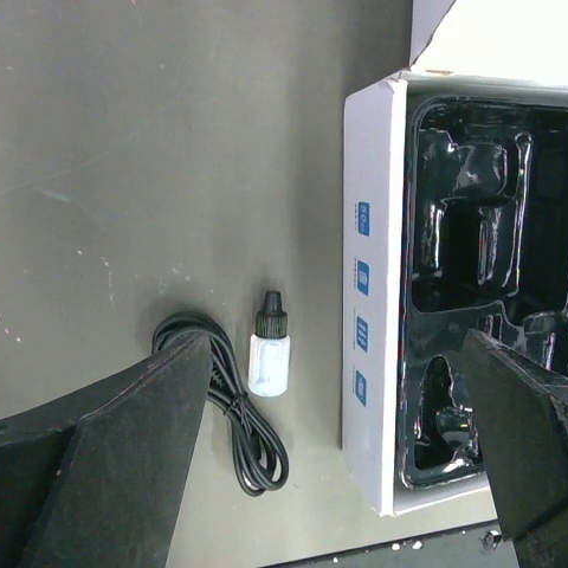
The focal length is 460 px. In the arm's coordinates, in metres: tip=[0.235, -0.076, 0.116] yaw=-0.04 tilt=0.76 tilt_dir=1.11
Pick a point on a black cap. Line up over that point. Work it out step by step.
Black cap: at (271, 323)
Spot straight below the gripper: (271, 290)
Offset right in the picture ≈ -0.001 m
Offset up in the picture ≈ -0.016 m
Picture right, in the arm's axes = (cos(yaw), sin(yaw)) = (cos(-0.04), sin(-0.04)) = (0.999, -0.040)
Picture up, in the arm's axes = (-sin(yaw), cos(yaw)) = (0.040, 0.999)
Move = offset right × picture right + offset up × picture up = -0.001 × (0.999, -0.040) + (-0.016) × (0.040, 0.999) = (-0.002, -0.016) m
Target = tip + move = (0.235, -0.076) + (-0.002, -0.016) = (0.233, -0.092) m
Length of the move = √((-0.002)² + (-0.016)²) = 0.016 m
Lined up already (within 0.02 m)? 0.016 < 0.02, so yes
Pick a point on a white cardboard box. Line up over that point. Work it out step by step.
White cardboard box: at (372, 237)
Spot straight below the gripper: (271, 290)
Offset right in the picture ≈ 0.041 m
Offset up in the picture ≈ 0.028 m
Picture right, in the arm's axes = (cos(yaw), sin(yaw)) = (cos(-0.04), sin(-0.04)) = (0.999, -0.040)
Picture up, in the arm's axes = (-sin(yaw), cos(yaw)) = (0.040, 0.999)
Move = offset right × picture right + offset up × picture up = 0.041 × (0.999, -0.040) + 0.028 × (0.040, 0.999) = (0.042, 0.026) m
Target = tip + move = (0.235, -0.076) + (0.042, 0.026) = (0.277, -0.050) m
Length of the move = √(0.042² + 0.026²) = 0.049 m
Lined up already (within 0.02 m)? 0.049 ≥ 0.02, so no
